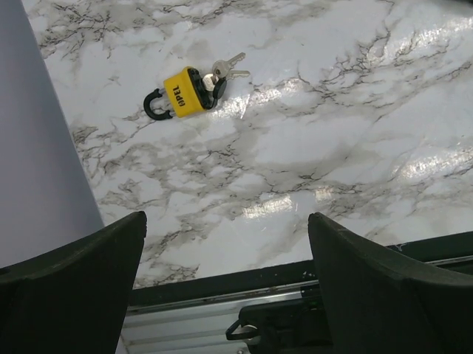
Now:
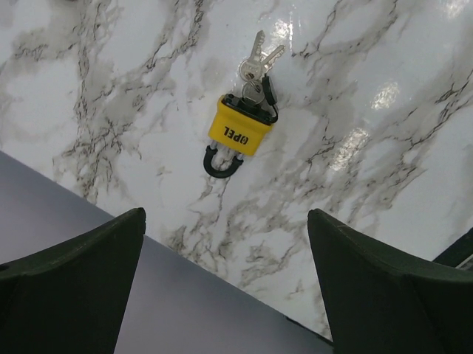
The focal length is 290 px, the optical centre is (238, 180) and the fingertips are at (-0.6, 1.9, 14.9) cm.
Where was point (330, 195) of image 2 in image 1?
[205, 184]
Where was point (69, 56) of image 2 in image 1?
out of view
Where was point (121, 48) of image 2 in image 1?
out of view
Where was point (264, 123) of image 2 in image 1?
[201, 104]
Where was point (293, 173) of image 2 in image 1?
[195, 152]
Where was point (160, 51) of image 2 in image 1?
[179, 7]
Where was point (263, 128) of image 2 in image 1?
[198, 106]
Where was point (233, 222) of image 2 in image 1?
[132, 152]
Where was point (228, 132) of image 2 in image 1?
[176, 90]
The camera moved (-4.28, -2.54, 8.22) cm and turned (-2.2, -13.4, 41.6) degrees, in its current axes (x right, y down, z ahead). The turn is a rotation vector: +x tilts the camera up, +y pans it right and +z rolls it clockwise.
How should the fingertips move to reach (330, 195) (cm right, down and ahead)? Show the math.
In image 1: (205, 184)
Lens distortion: small
With the camera's turn undone = (205, 184) rotated by (2.2, 13.4, -41.6) degrees = (274, 171)
Disparity in x = 274 − 330 = -56 px
Pixels from centre = 274 − 238 = 36 px
Depth = (focal length × move right − pixels from centre × move ahead) ÷ disparity = (290 × (-4.28) − 36 × 8.22) ÷ (-56) = (-1241.2 − 295.92) ÷ (-56) = -1537.12 ÷ (-56) = 27.4 cm
Right of the camera = (x − centre x) × depth ÷ focal length = (330 − 238) × 27.4 ÷ 290 = 8.7 cm
Down from the camera = (y − centre y) × depth ÷ focal length = (195 − 180) × 27.4 ÷ 290 = 1.4 cm
From the fingertips = (right, down, depth) − fingertips = (8.7, 1.4, 27.4) − (-0.6, 1.9, 14.9) = (9.3, -0.5, 12.5) cm
Between the fingers? no
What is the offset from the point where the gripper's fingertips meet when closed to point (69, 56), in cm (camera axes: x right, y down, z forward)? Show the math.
In image 1: out of view, so can't triangulate
Estimated depth ≈ 26.9 cm
Right of the camera ≈ -15.9 cm
Down from the camera ≈ -11.7 cm
From the fingertips = (right, down, depth) − fingertips = (-15.9, -11.7, 26.9) − (-0.6, 1.9, 14.9) = (-15.3, -13.6, 12.0) cm
Between the fingers? no
